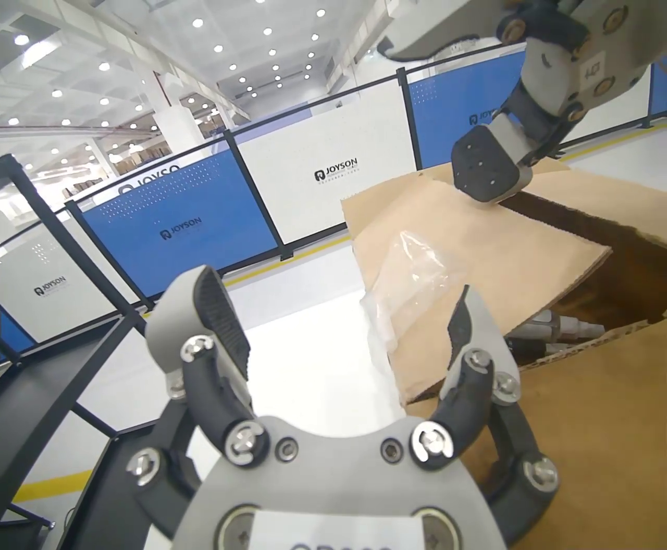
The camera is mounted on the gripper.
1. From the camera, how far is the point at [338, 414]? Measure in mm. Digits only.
313
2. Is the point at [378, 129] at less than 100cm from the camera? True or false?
False.
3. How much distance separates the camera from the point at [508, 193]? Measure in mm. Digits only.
167
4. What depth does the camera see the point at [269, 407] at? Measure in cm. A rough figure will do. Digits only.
35
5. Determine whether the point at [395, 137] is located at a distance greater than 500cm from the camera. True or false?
False.
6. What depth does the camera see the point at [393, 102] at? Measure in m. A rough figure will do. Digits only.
2.07
